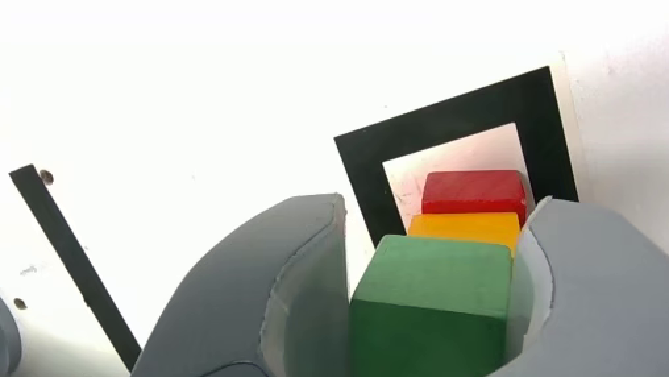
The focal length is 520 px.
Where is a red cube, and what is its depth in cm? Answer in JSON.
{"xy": [462, 191], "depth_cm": 21.1}
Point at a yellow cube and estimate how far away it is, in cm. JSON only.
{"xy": [486, 226], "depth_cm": 18.7}
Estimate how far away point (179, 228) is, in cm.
28.3
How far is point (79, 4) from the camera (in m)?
0.243
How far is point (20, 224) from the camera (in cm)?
30.7
